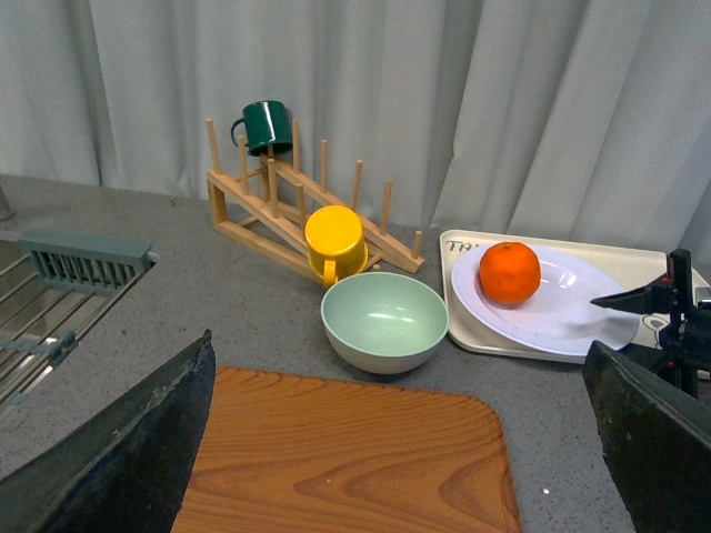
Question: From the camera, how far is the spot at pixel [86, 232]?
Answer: 693 mm

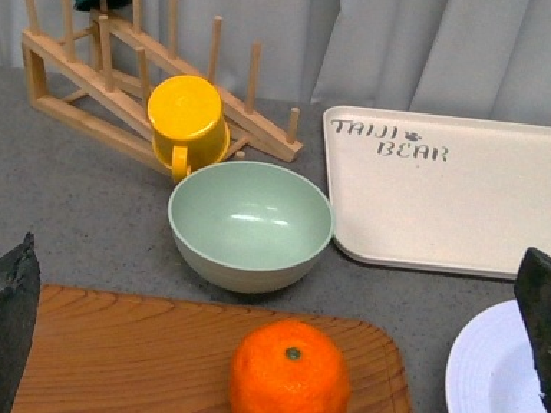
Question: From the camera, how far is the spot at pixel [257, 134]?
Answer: 645 mm

